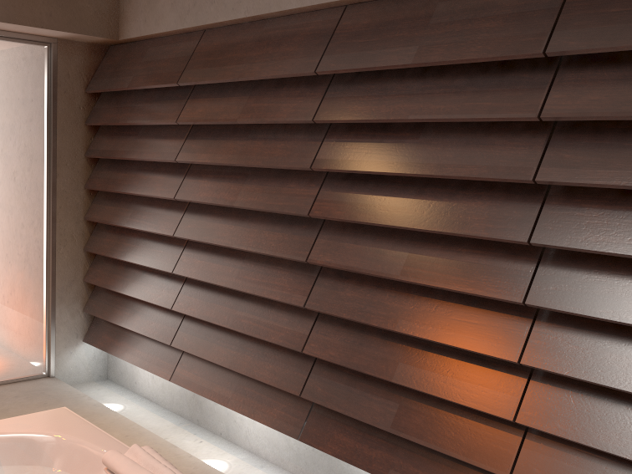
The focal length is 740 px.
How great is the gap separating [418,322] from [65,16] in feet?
8.61

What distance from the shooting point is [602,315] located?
2.15 m

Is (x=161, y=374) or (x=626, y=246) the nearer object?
(x=626, y=246)

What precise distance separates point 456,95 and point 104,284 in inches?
101

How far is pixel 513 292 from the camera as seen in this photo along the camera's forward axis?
2.36 meters

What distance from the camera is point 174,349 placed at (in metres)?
3.90

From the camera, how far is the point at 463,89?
99.2 inches

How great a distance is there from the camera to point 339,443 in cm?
296

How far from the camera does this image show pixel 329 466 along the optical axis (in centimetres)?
323

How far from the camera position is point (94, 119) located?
4.29m

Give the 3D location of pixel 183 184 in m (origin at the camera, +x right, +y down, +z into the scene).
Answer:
(-0.67, -0.27, 3.71)

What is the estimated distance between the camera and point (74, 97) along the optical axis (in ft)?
14.1

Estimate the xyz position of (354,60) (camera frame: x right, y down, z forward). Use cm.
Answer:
(15, -67, 281)

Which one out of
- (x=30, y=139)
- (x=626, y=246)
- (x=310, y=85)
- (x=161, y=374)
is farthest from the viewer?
(x=30, y=139)

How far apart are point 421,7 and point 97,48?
7.81 ft

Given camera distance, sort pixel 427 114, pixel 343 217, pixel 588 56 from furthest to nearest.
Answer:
pixel 343 217
pixel 427 114
pixel 588 56

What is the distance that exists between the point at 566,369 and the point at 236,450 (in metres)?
1.92

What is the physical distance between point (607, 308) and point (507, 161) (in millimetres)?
546

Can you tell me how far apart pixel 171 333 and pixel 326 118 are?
5.06 feet

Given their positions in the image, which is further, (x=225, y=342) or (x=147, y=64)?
(x=147, y=64)

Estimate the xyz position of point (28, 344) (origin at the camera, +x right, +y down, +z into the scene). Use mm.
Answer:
(-1700, 637, 4296)

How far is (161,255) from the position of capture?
388 cm

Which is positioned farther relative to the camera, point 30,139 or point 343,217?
point 30,139
